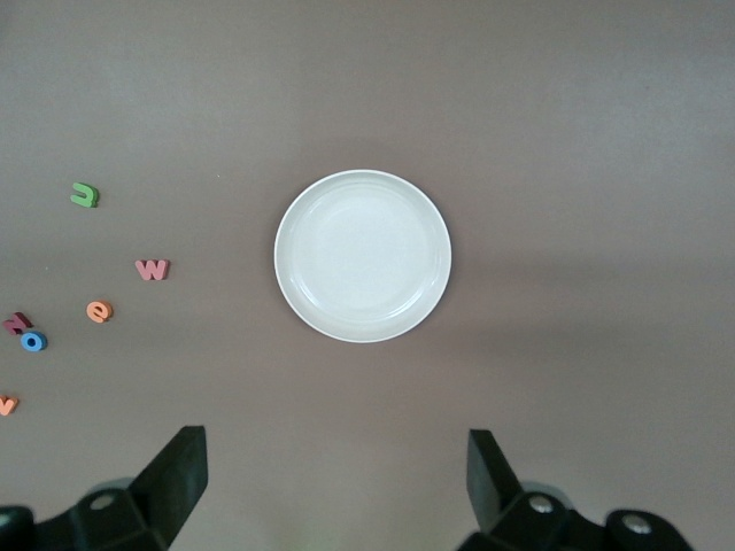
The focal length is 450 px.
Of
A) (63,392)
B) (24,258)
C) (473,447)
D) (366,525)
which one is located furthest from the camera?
(366,525)

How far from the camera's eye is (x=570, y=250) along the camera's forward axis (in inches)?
20.53

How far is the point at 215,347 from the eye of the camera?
55.3 cm

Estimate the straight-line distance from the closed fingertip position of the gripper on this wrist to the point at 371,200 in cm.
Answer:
36.9

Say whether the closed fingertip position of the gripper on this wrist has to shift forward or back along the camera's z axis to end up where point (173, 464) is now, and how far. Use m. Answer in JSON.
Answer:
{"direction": "back", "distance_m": 0.040}

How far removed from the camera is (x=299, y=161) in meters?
0.497

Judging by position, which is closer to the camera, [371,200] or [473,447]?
[473,447]

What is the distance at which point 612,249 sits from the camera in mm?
521

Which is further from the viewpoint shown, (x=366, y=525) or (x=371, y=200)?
(x=366, y=525)

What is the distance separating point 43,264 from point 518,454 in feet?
2.108

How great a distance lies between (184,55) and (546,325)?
515 mm

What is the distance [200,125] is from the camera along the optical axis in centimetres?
48.8

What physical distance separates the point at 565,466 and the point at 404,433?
0.731ft

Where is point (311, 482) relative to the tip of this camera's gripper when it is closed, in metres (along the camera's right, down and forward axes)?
(-0.069, 0.219, 0.437)

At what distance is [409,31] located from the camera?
466 millimetres

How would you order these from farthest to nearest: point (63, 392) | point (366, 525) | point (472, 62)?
point (366, 525) → point (63, 392) → point (472, 62)

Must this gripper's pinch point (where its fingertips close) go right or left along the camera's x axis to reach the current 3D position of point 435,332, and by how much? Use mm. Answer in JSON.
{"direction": "right", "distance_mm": 91}

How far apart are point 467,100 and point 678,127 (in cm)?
23.7

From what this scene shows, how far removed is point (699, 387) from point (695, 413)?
0.038m

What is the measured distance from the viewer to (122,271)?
529mm

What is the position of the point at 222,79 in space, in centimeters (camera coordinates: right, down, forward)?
(-16.0, -21.4, 47.7)

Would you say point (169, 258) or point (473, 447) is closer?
point (473, 447)

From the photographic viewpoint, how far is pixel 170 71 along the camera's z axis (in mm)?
475

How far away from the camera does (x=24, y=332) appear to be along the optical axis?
544 mm

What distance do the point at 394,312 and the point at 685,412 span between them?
1.328 ft

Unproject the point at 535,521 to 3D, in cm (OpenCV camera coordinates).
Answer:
(3.7, 5.4, 9.8)

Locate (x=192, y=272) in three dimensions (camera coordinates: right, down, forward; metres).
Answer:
(-0.213, -0.006, 0.529)
